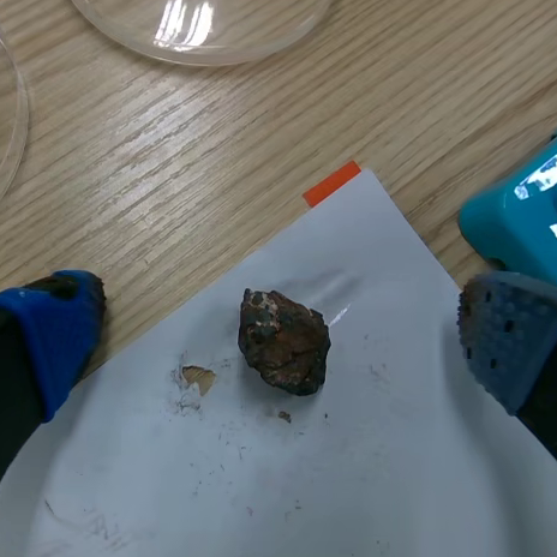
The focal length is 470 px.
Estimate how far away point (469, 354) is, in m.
0.113
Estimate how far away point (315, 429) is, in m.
0.119
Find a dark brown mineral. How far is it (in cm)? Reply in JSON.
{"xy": [285, 342], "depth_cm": 10.4}
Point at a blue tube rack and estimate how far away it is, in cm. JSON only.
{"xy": [555, 198], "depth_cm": 12.1}
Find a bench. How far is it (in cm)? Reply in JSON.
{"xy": [214, 162], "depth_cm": 13.2}
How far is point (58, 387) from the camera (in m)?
0.097
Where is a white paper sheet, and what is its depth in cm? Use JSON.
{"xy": [357, 499], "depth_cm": 11.7}
